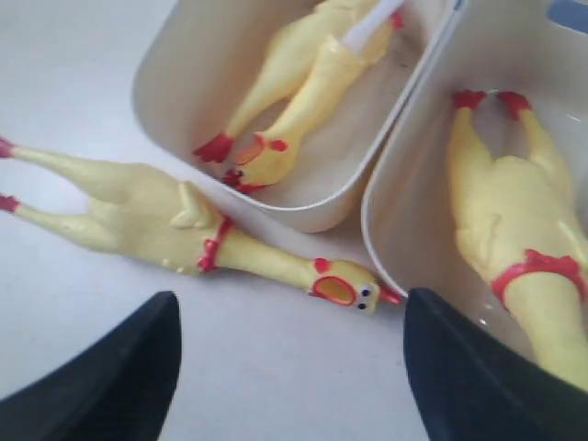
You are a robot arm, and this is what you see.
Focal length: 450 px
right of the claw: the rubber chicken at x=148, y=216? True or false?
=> false
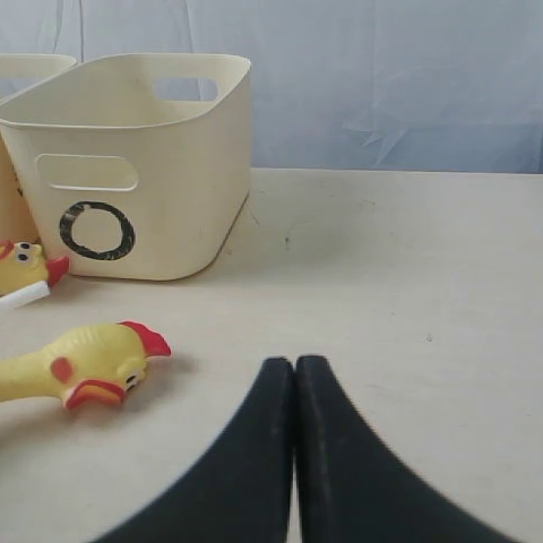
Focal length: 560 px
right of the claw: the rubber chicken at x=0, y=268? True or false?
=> false
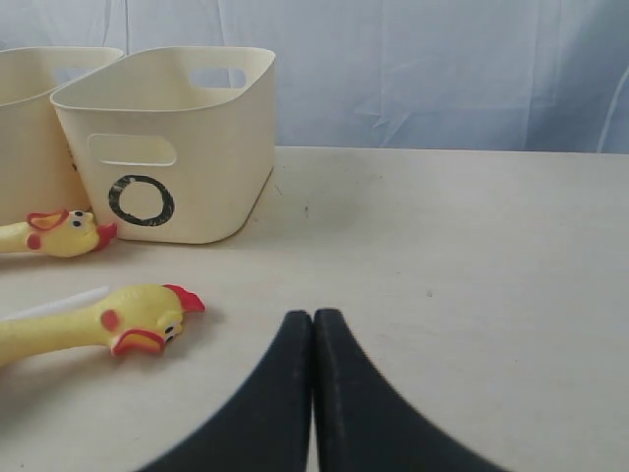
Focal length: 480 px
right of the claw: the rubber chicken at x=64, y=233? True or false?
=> false
